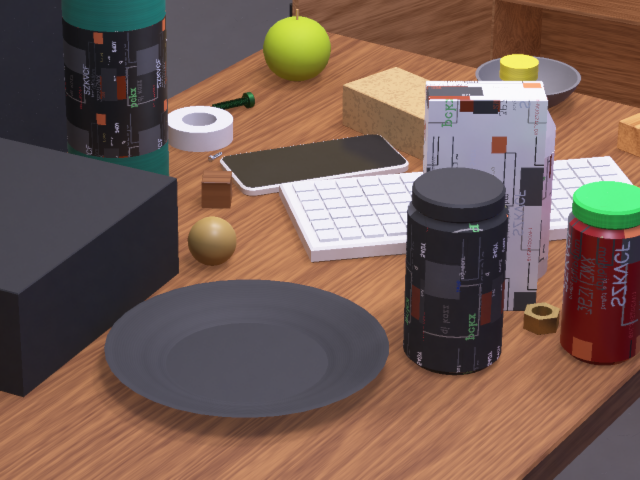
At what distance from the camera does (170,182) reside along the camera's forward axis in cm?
176.7

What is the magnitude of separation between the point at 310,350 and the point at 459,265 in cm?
14.5

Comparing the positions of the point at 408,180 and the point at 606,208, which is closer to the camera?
the point at 606,208

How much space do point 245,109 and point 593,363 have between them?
1.832ft

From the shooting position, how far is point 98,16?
1862 mm

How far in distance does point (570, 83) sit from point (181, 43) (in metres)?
2.386

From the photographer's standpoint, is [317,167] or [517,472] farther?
[317,167]

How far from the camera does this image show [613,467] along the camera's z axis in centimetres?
305.5

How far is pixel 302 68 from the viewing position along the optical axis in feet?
7.063

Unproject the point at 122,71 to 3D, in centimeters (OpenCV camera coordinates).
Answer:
(-16.6, -14.1, 188.4)

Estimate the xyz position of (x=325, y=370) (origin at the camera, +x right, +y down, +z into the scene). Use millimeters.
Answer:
(4, 97, 1666)

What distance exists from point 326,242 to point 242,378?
0.216 m

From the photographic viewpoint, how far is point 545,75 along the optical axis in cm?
216.4

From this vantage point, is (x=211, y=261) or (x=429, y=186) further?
(x=211, y=261)

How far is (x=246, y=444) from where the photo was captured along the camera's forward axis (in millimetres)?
1579

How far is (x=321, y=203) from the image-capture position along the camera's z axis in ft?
6.217

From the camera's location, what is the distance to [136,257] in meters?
1.742
